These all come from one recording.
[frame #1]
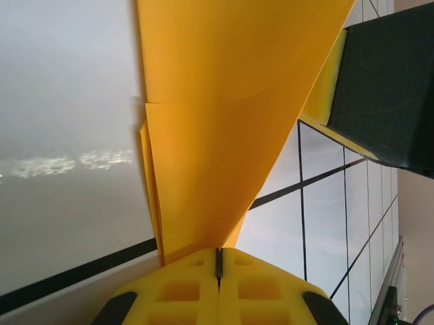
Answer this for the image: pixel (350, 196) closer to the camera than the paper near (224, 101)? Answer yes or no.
No
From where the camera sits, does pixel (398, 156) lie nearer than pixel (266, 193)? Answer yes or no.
Yes
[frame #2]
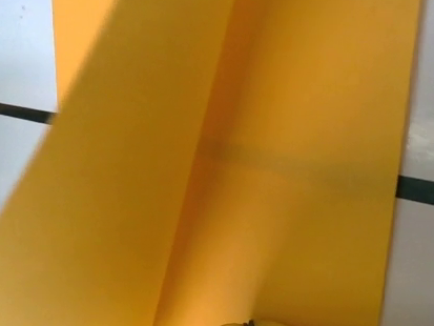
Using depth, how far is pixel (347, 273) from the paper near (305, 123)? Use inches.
Roughly 1.2 inches in a straight line.
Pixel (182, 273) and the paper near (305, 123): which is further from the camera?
I'd go with pixel (182, 273).
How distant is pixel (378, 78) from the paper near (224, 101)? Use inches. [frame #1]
Around 2.3 inches, point to point.
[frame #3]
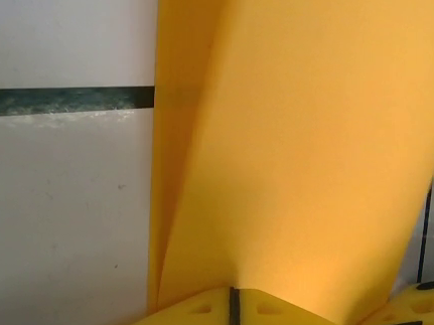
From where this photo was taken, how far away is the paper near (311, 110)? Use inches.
3.9 inches, roughly.
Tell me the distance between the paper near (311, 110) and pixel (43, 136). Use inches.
Somewhere around 2.5 inches.
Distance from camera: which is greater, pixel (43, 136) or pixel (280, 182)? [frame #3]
Pixel (280, 182) is further away.
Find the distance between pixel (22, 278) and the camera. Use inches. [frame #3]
Its depth is about 2.6 inches.
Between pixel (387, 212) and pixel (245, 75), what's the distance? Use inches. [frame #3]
Roughly 3.2 inches.
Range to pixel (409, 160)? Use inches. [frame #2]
2.7 inches from the camera.
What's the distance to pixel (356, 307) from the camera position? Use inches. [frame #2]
About 3.0 inches.
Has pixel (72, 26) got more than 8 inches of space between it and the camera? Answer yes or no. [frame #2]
No
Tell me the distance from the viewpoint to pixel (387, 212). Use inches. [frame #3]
About 5.3 inches.
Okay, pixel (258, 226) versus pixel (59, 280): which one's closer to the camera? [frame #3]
Pixel (59, 280) is nearer the lens.
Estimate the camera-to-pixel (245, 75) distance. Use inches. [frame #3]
3.4 inches, roughly.
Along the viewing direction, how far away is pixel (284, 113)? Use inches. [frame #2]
Roughly 3.2 inches from the viewpoint.
